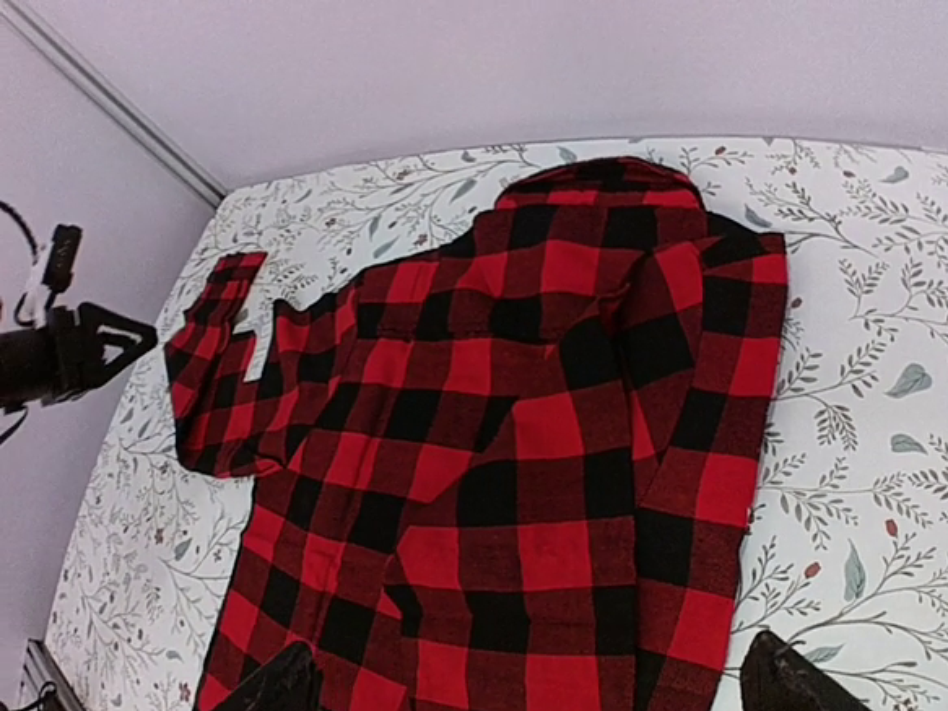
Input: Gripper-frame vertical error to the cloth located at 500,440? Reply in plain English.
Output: The gripper should go 8.3 cm down.
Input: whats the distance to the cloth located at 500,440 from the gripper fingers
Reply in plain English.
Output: Around 24.0 cm, I'd say.
